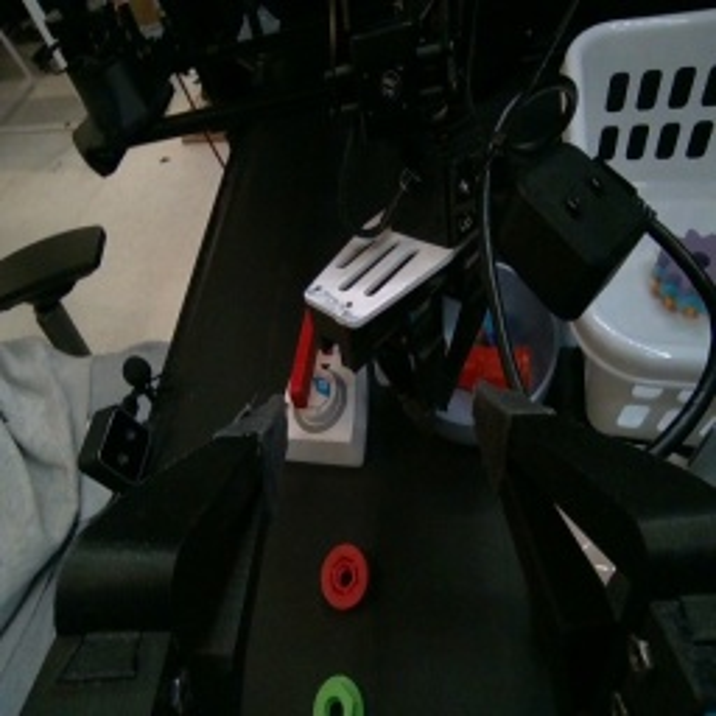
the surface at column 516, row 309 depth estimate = 390 millimetres
